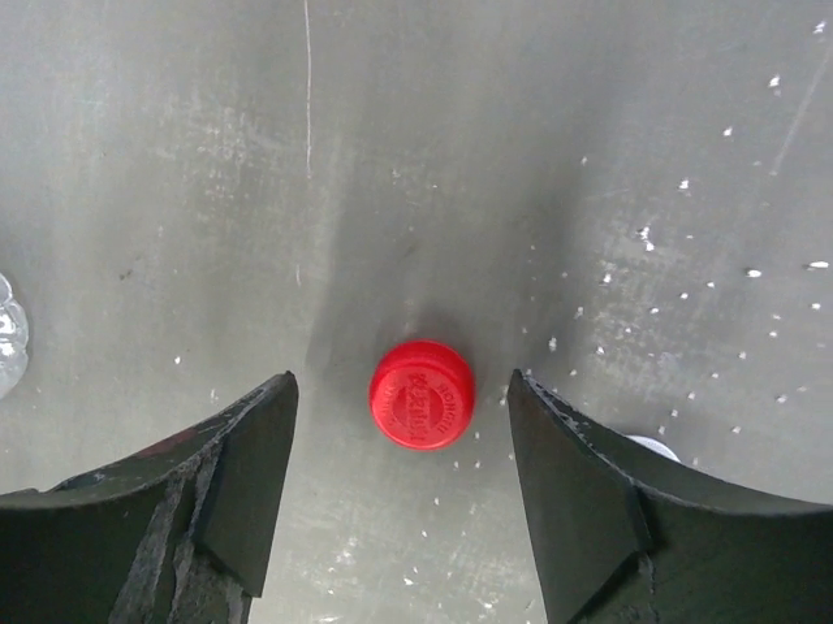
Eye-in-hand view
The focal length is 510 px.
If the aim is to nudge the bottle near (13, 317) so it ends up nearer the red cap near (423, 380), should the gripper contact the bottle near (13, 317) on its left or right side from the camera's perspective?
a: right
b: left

b

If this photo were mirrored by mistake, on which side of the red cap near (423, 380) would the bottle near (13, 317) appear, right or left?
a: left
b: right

b

